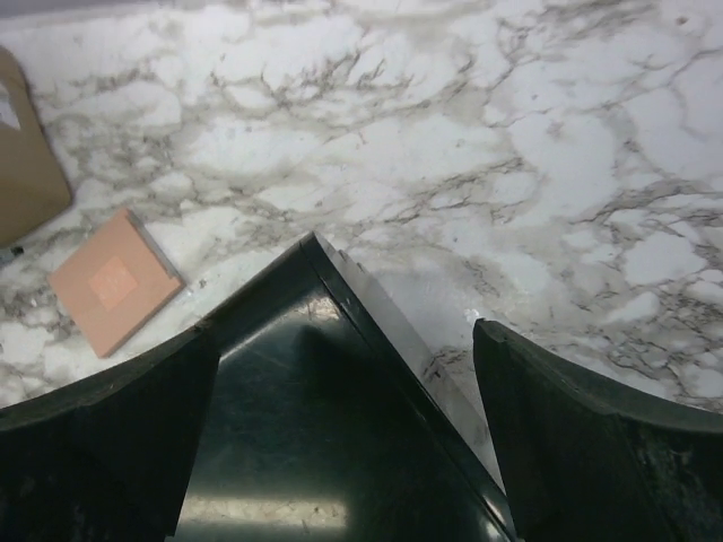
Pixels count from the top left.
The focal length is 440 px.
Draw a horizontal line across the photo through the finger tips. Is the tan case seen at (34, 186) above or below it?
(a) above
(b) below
a
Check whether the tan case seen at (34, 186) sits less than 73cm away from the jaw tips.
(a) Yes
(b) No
a
